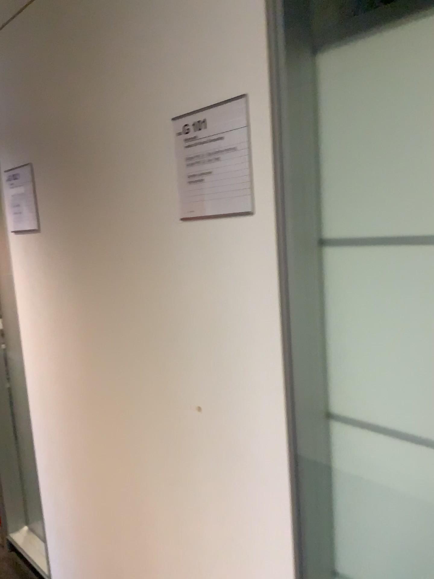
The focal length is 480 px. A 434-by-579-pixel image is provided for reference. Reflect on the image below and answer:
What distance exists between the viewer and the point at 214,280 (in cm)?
101

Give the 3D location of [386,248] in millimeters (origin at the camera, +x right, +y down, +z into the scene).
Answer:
(298, -60, 847)

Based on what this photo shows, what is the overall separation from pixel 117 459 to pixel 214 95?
3.42 ft

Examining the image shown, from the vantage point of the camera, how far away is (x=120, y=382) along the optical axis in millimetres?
1348

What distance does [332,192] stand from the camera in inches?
35.8

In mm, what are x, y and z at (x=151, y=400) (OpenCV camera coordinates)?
(-166, 301, 1245)

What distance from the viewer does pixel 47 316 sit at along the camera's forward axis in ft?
5.34

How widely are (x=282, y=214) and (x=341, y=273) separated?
167 mm

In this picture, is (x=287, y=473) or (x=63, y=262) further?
(x=63, y=262)

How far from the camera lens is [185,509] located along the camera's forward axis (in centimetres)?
121

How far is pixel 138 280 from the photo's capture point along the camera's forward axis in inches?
47.9

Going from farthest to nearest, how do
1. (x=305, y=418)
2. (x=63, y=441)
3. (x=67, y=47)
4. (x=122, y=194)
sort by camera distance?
(x=63, y=441) > (x=67, y=47) > (x=122, y=194) > (x=305, y=418)

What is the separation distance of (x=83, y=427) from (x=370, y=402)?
987 mm

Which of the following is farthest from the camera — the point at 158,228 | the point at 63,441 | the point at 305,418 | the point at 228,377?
the point at 63,441

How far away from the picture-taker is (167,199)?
1.09 meters

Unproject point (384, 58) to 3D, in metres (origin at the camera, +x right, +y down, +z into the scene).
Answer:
(0.28, -0.37, 0.81)

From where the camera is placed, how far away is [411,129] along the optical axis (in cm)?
79

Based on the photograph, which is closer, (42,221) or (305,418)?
(305,418)

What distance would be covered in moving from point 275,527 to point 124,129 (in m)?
0.95

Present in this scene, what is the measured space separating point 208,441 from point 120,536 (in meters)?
0.62

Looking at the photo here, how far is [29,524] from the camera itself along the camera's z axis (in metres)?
2.29

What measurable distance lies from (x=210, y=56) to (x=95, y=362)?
0.91 m

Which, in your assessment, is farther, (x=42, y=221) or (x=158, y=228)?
(x=42, y=221)
